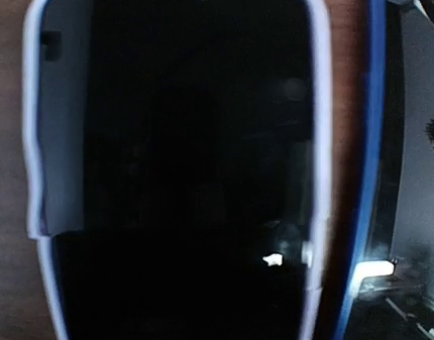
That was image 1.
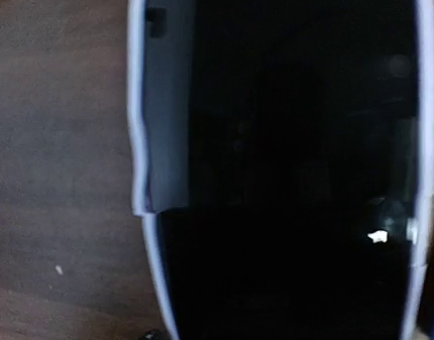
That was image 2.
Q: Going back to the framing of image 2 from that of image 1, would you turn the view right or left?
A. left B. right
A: A
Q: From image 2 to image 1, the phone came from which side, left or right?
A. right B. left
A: A
